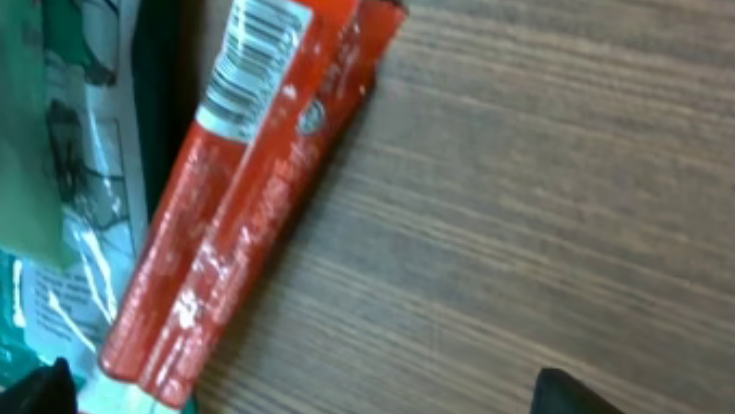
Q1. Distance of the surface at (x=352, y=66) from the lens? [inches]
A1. around 5.6 inches

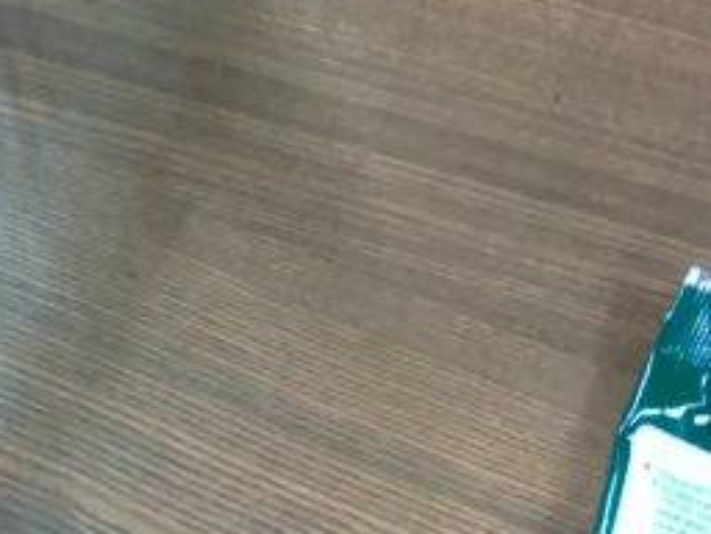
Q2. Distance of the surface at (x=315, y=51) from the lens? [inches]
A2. around 11.5 inches

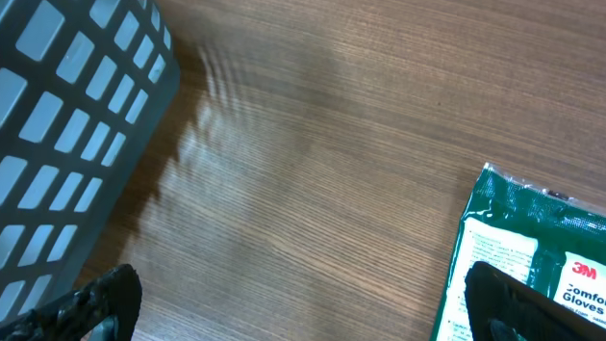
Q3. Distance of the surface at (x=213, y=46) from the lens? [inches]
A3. around 12.1 inches

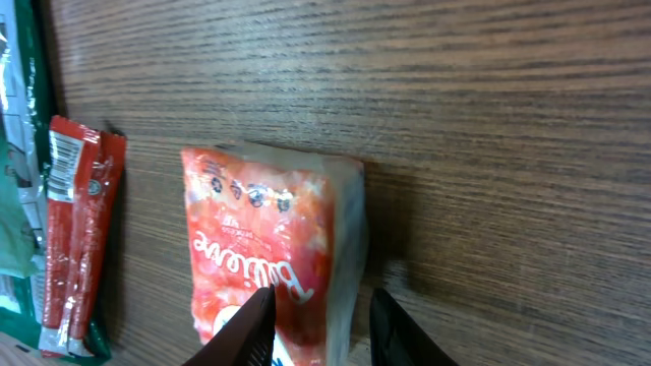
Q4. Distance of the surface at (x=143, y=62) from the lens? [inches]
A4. around 5.5 inches

